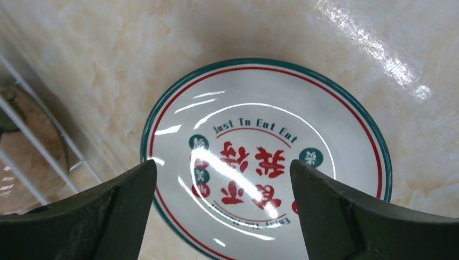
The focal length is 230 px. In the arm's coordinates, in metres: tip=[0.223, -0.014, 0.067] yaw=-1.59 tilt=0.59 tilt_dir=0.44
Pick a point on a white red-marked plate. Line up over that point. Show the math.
White red-marked plate: at (252, 114)
Spot straight below the gripper: (242, 134)
Error right in the image ≈ 0.008 m
Error up in the image ≈ 0.018 m
Image right, in the arm's axes = (cos(yaw), sin(yaw)) = (cos(-1.59), sin(-1.59)) = (-0.019, -1.000)
Image up, in the arm's axes = (-sin(yaw), cos(yaw)) = (1.000, -0.019)
Move = error right × image right + error up × image up = 0.008 × (-0.019, -1.000) + 0.018 × (1.000, -0.019) = (0.018, -0.008) m
Goal = tip + move = (0.223, -0.014) + (0.018, -0.008) = (0.241, -0.022) m
Distance to move = √(0.018² + (-0.008)²) = 0.01970 m
Lined up already (within 0.02 m)? 0.01970 < 0.02, so yes
